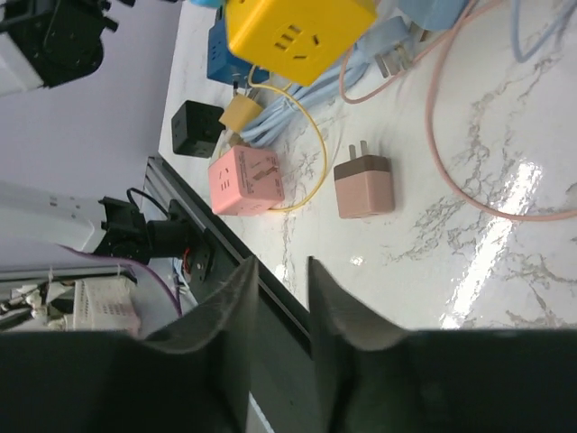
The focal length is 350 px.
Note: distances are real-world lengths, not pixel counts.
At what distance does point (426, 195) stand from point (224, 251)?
0.320m

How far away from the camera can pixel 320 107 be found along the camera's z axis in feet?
1.142

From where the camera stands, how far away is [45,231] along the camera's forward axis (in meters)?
0.441

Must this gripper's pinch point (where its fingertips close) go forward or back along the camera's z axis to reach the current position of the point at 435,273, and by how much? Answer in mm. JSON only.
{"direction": "forward", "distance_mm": 99}

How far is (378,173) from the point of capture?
26.7cm

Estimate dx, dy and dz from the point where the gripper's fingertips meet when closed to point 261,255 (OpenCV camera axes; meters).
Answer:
(-0.028, 0.026, 0.279)

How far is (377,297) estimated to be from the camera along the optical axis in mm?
288

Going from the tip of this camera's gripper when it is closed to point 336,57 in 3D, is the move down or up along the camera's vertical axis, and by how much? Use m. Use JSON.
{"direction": "up", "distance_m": 0.110}

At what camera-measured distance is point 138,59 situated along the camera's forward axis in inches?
28.29

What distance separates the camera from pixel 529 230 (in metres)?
0.202

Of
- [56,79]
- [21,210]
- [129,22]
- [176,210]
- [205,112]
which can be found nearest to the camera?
[56,79]

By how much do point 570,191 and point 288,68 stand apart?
0.548 ft

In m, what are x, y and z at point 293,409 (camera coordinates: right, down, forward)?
(0.007, 0.200, 0.365)

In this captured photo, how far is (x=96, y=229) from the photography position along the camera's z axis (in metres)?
0.470

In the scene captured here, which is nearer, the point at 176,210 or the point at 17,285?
the point at 176,210

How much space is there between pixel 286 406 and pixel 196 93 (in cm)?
49.7

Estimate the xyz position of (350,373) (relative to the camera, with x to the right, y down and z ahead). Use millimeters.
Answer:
(9, 22, 50)

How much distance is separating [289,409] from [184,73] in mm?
582

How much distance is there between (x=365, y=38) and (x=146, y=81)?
0.625 metres

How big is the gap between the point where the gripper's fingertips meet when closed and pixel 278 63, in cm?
11.5

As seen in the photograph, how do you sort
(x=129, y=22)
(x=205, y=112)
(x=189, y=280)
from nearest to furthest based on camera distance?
(x=205, y=112) < (x=189, y=280) < (x=129, y=22)

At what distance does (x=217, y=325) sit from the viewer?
0.265 ft

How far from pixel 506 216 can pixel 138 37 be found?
74.6 centimetres

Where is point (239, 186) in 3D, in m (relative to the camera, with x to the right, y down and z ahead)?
(-0.048, -0.031, 0.357)

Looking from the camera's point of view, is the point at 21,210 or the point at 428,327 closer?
the point at 428,327

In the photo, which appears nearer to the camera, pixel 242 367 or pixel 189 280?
pixel 242 367

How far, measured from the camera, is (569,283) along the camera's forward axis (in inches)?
7.35
